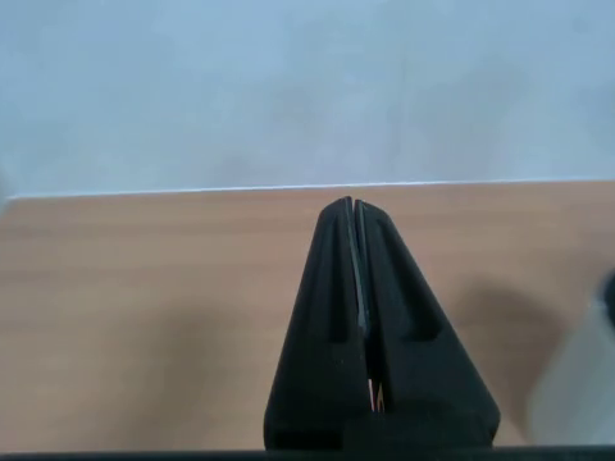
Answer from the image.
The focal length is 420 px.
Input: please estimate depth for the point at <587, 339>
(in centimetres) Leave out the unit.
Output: 34.0
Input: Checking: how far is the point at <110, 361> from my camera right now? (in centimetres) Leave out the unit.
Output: 52.7
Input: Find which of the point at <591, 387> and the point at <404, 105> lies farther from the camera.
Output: point at <404, 105>
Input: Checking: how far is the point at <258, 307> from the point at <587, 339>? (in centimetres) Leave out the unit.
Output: 39.4
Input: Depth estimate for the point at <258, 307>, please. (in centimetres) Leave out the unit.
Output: 58.6
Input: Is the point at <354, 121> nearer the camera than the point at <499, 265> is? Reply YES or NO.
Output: NO
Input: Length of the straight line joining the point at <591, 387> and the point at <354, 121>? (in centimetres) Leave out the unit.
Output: 54.4
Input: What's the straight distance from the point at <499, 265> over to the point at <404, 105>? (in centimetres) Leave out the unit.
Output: 31.5
